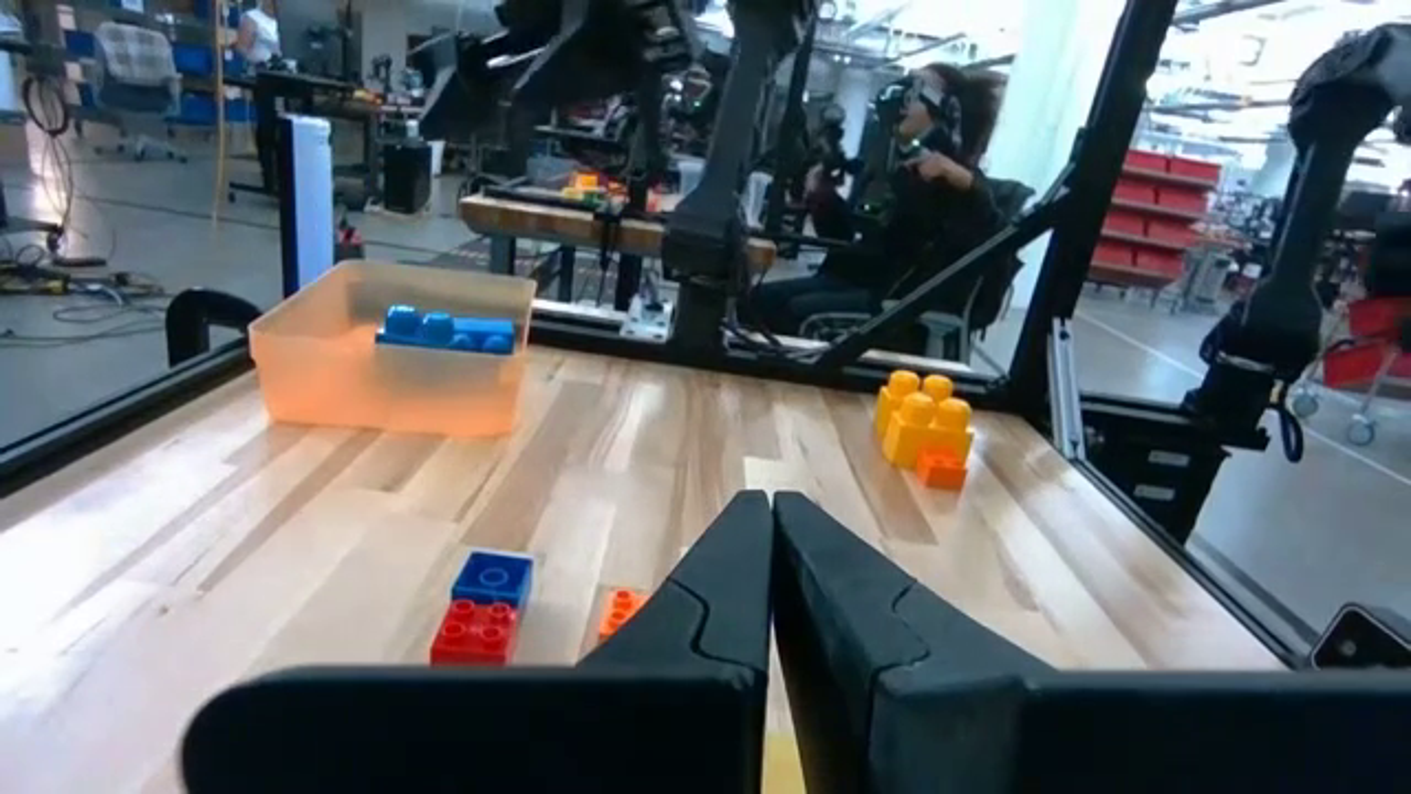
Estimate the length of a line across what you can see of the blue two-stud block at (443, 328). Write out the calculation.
True size ≈ 10.7 cm
Opposite edges: (384, 323), (513, 336)
Apparent size = √((513 - 384)² + (336 - 323)²) = 130 px
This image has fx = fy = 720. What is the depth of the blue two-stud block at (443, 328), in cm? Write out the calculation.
Distance = focal length × true size / apparent size = 720 × 10.7 / 130 = 59.3 cm
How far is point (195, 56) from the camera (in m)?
4.16
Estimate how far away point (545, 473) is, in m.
0.50
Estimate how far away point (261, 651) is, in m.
0.31
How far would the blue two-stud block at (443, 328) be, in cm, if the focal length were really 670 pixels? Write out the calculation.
Distance = focal length × true size / apparent size = 670 × 10.7 / 130 = 55.1 cm
